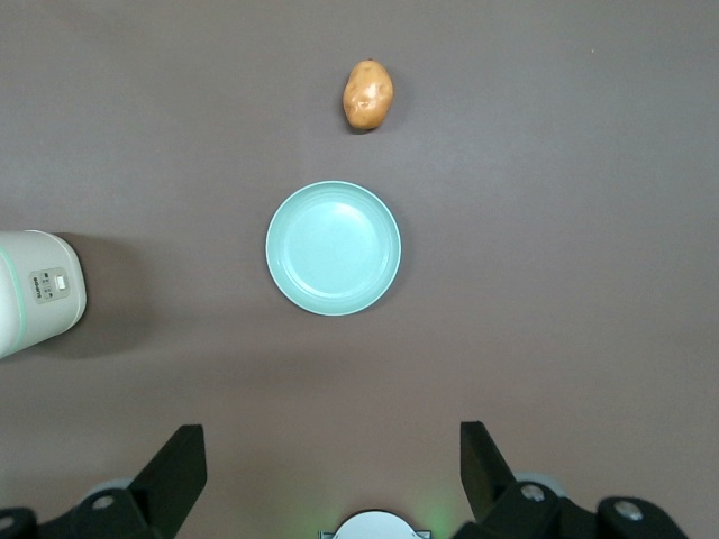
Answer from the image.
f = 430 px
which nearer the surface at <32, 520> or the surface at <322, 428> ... surface at <32, 520>
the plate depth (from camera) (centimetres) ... 65
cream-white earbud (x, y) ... Not visible.
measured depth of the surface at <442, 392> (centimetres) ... 69
